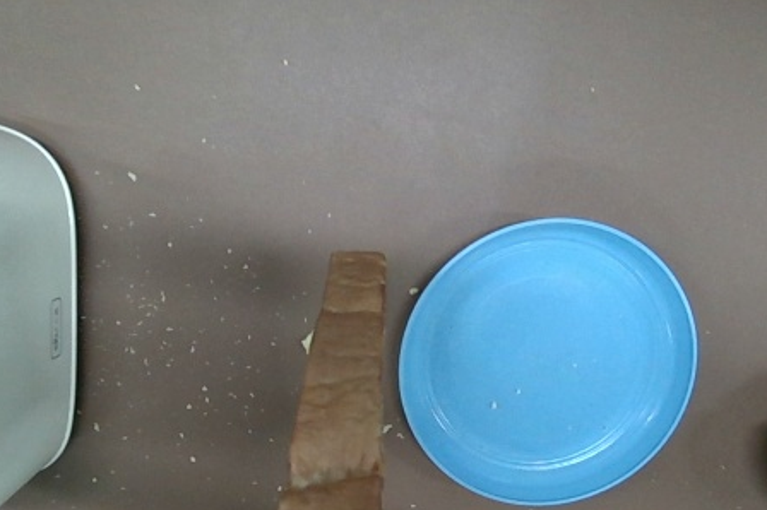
Question: Wider than 11 cm? I mean the plate at (550, 344).
Answer: Yes

Question: How far away from the viewer does the plate at (550, 344) sit? No need to be exact.
Answer: 45 cm

